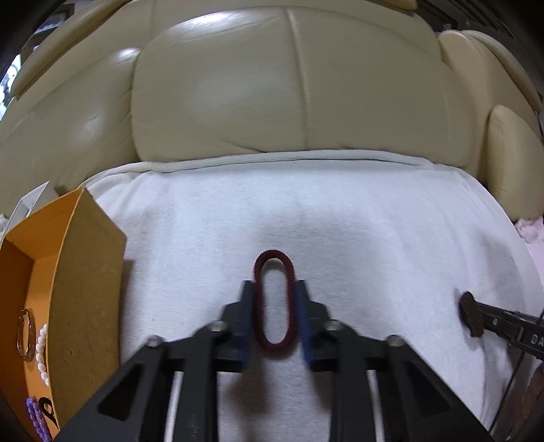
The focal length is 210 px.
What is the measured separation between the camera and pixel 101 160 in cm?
22.9

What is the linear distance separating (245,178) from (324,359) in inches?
7.15

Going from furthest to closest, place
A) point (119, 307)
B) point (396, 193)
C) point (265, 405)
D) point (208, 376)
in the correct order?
point (396, 193) > point (119, 307) > point (265, 405) > point (208, 376)

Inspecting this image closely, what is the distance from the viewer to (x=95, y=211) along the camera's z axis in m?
0.101

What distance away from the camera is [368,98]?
0.667 feet

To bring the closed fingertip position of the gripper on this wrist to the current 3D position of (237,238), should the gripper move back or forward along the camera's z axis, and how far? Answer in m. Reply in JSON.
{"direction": "forward", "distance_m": 0.026}

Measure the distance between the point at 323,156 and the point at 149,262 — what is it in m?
0.215

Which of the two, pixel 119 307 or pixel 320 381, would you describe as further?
pixel 119 307

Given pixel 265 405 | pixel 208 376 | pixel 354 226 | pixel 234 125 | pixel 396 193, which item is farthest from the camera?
pixel 234 125

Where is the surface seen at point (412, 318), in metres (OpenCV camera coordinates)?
(0.097, 0.059, 0.111)

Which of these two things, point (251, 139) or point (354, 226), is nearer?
point (354, 226)

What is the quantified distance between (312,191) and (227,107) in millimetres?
139

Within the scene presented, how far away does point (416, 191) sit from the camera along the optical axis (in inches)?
7.87

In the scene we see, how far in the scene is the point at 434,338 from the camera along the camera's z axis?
0.100 metres

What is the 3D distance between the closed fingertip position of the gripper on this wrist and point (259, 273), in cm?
1.2

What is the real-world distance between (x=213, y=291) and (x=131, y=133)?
0.939ft

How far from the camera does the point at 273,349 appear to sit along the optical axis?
10.4 centimetres

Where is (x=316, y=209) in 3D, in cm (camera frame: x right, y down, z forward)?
(3.9, -2.0, 17.6)

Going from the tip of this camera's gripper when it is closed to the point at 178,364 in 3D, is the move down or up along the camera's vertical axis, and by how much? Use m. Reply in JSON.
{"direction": "down", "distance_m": 0.017}

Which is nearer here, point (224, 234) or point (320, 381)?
point (320, 381)

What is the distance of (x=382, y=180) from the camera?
0.208m

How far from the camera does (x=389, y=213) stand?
174mm

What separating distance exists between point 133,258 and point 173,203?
0.067 meters

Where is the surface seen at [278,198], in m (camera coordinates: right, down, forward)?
(0.006, -0.032, 0.186)

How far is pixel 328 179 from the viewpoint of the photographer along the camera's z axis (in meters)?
0.206

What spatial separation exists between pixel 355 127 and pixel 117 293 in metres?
0.295

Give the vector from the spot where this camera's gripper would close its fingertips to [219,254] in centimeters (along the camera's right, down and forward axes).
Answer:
(-3.8, -2.0, 1.7)
